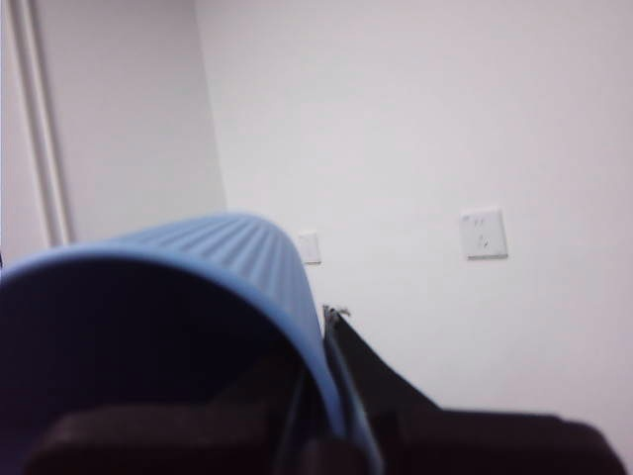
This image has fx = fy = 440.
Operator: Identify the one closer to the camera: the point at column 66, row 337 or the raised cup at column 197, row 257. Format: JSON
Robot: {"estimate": "raised cup at column 197, row 257"}
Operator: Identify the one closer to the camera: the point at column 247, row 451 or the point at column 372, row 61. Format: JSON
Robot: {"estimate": "point at column 247, row 451"}
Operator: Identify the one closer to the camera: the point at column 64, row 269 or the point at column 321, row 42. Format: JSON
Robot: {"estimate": "point at column 64, row 269"}
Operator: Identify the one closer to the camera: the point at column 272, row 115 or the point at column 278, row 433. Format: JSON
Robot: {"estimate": "point at column 278, row 433"}
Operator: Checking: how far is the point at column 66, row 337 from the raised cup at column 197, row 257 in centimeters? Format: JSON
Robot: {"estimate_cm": 6.9}
